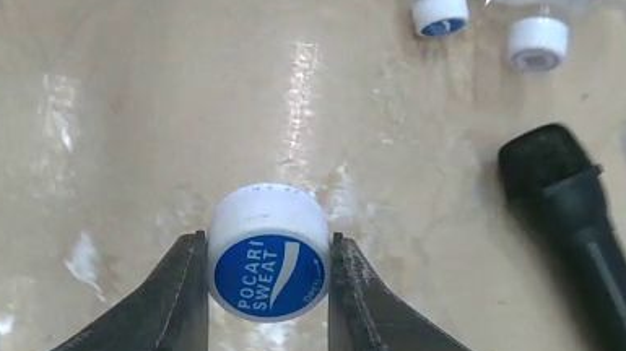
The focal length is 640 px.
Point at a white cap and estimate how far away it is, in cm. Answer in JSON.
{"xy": [540, 39], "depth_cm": 32.7}
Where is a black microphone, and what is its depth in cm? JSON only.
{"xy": [550, 181], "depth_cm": 31.6}
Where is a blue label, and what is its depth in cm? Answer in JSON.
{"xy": [269, 278], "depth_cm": 13.7}
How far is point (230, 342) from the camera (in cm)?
8.5
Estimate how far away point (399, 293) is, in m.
0.334
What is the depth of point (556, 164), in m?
0.319
